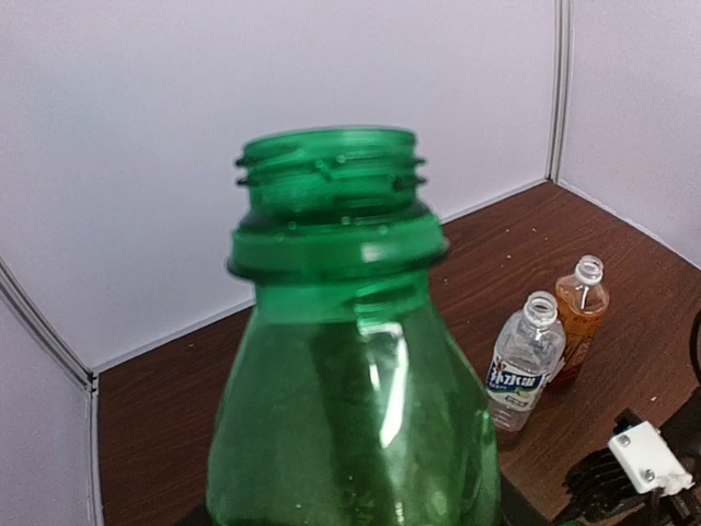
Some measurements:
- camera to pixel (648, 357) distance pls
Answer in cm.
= 42.4
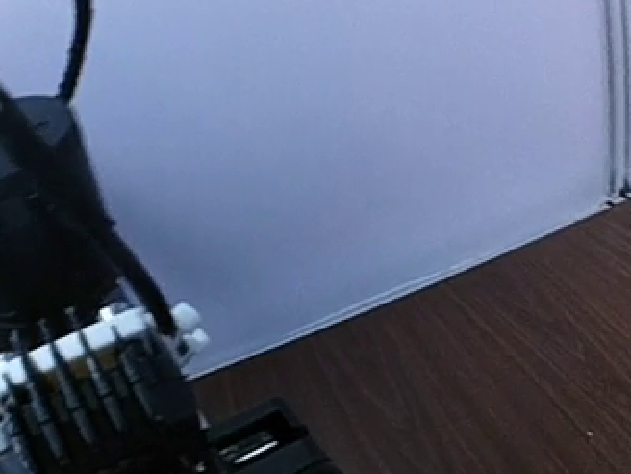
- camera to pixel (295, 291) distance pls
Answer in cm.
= 75.0
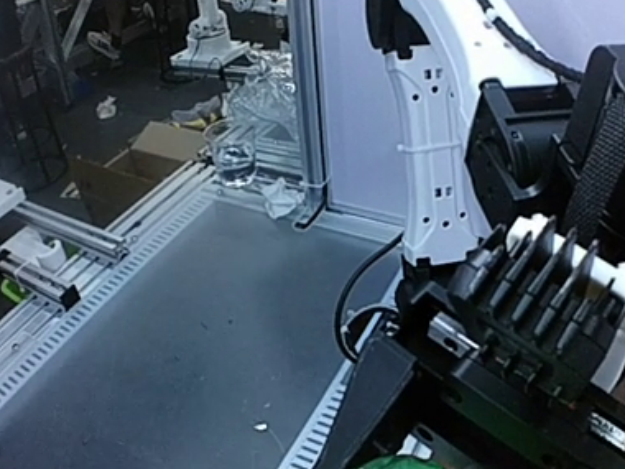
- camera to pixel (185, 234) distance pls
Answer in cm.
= 82.4
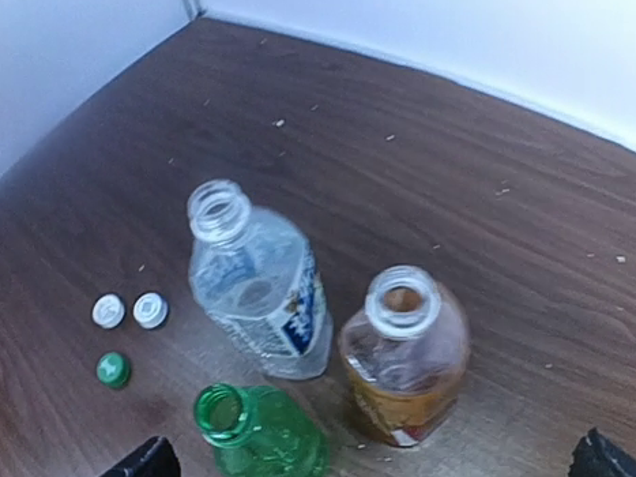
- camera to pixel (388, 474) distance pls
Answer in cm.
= 31.0
